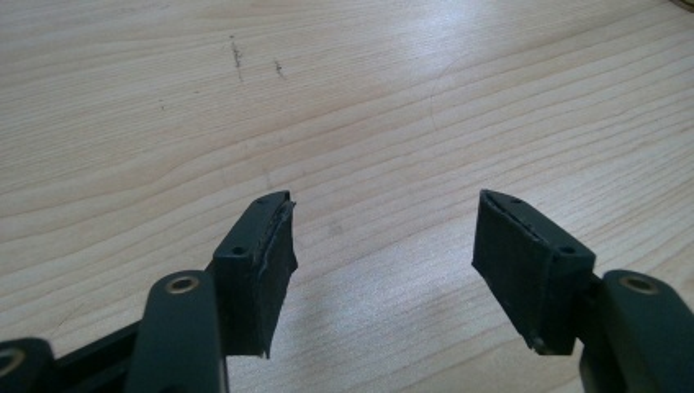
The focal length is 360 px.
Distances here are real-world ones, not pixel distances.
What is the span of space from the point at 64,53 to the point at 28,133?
0.061m

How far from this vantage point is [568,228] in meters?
0.143

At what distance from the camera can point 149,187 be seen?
16.1 cm

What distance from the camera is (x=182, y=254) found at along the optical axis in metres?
0.144

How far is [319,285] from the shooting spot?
13.6cm

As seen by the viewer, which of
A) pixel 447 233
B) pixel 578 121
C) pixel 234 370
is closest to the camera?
pixel 234 370

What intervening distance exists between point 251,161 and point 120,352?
11.2 centimetres

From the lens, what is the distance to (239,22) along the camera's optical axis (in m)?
0.217

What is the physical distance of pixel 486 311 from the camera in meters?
0.129

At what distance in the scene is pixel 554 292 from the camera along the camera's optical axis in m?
0.072

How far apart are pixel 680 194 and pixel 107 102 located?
27.6 centimetres

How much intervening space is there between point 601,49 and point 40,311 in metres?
0.293

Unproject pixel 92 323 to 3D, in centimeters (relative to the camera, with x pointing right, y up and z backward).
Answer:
(-9.5, -4.7, -13.2)

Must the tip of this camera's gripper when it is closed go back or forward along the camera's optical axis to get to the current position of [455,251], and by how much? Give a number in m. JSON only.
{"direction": "forward", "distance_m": 0.027}

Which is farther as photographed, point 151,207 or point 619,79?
point 619,79

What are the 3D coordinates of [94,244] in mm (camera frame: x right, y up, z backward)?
(-106, -20, -148)

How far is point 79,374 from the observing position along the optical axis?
2.35 inches

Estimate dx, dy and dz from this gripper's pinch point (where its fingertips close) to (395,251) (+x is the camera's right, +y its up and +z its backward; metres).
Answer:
(0.009, -0.014, -0.028)

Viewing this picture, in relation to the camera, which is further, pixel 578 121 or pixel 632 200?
pixel 578 121

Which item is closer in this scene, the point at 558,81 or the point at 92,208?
the point at 92,208

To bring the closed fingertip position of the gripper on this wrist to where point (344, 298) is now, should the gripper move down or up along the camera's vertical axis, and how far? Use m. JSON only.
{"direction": "down", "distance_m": 0.031}

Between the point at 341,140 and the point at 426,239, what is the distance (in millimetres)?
62

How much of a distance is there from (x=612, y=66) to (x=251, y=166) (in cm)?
19.6

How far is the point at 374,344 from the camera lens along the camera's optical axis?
0.408ft

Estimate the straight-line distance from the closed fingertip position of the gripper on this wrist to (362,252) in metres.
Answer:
0.032

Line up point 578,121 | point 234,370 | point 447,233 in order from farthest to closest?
point 578,121 > point 447,233 > point 234,370

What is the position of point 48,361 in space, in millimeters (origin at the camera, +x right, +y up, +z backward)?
(-46, -25, -54)
